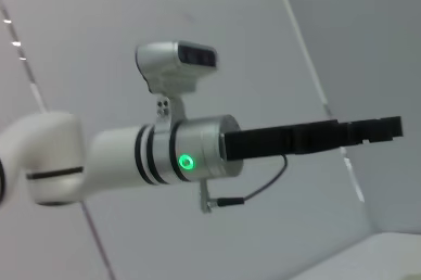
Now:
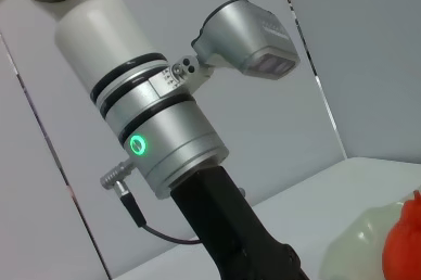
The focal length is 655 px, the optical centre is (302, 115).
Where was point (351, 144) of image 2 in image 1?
[378, 220]
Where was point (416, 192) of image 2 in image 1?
out of view
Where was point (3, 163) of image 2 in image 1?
[45, 240]
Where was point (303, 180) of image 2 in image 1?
[333, 256]
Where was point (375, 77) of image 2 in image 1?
[403, 151]
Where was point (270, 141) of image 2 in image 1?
[300, 217]
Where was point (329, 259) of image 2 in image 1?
out of view
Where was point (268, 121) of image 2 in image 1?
[298, 196]
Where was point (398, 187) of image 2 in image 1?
out of view
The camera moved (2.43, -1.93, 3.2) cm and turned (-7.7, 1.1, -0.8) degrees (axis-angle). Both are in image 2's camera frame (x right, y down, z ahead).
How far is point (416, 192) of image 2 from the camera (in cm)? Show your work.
In image 1: out of view, so can't triangulate
Depth ≈ 55.7 cm
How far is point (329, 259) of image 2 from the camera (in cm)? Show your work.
In image 1: out of view, so can't triangulate
Depth ≈ 56.0 cm
